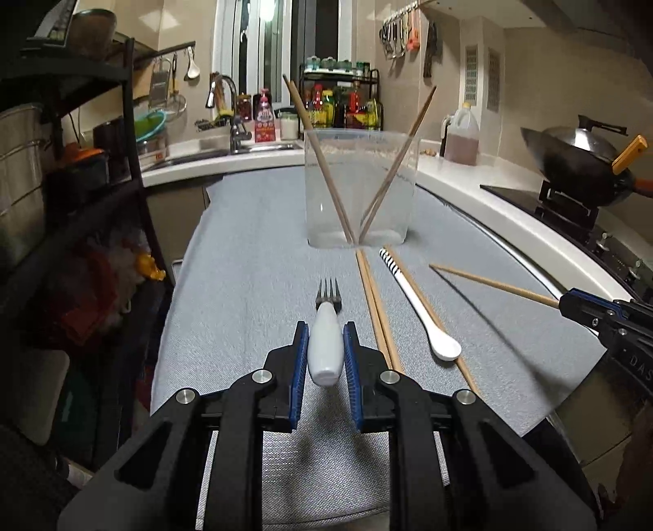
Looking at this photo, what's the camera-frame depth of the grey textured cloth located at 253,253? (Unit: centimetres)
About 32.2 cm.
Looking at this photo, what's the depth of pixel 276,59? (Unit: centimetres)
About 101.8 cm.
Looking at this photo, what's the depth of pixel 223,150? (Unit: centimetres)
About 109.2 cm.
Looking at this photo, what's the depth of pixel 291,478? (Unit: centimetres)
About 10.9 cm.
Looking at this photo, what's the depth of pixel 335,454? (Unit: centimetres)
About 12.4 cm.
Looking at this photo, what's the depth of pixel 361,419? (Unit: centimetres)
About 6.5 cm.
